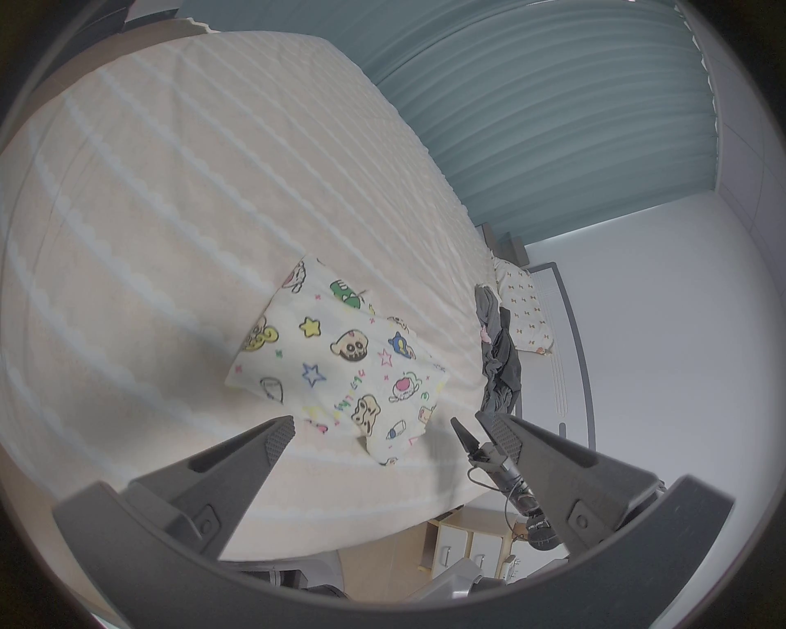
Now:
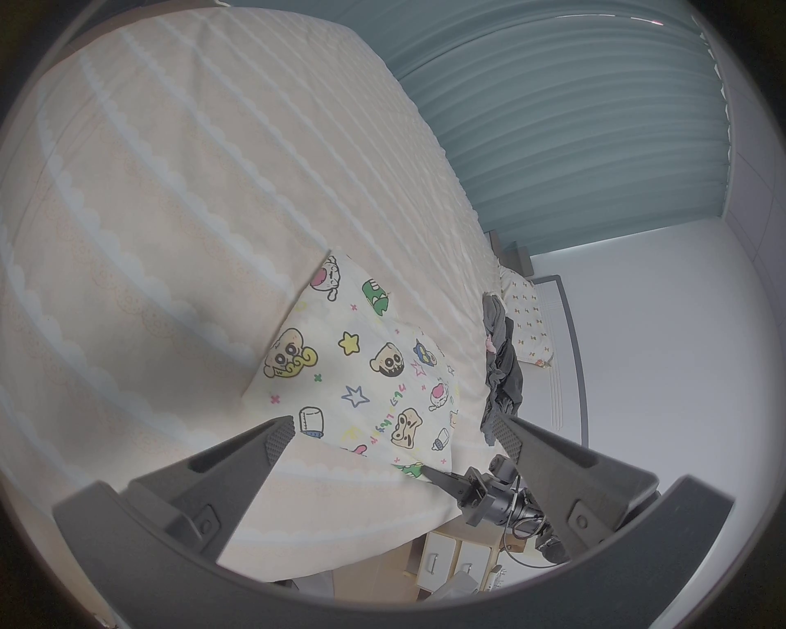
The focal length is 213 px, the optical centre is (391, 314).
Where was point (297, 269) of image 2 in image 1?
[279, 276]
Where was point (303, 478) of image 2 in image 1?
[292, 458]
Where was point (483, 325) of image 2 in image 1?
[476, 316]
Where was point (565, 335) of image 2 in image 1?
[564, 322]
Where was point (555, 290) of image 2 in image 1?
[552, 277]
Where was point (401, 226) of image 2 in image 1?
[380, 228]
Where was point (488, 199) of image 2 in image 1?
[477, 192]
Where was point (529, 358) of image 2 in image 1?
[529, 346]
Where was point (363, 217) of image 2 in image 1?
[340, 223]
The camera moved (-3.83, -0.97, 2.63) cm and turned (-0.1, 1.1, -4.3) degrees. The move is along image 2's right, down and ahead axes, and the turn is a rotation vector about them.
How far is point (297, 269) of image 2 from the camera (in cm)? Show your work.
Match in image 1: (279, 276)
Lens distortion: too large to triangulate
Depth ≈ 20.9 cm
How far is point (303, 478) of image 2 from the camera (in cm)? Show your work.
Match in image 1: (292, 458)
Lens distortion: too large to triangulate
Depth ≈ 16.4 cm
